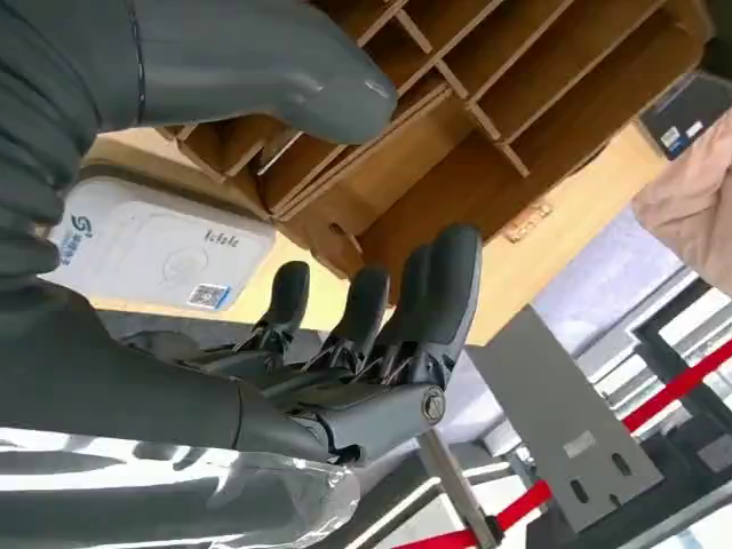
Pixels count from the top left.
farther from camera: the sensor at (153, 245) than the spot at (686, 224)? No
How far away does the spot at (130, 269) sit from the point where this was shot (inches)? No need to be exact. Approx. 12 in
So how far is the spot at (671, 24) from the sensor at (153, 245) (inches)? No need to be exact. Approx. 12 in
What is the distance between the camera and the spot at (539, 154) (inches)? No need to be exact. Approx. 10 in
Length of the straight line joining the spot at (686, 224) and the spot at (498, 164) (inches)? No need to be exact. Approx. 27 in
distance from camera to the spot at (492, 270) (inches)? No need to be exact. Approx. 22 in
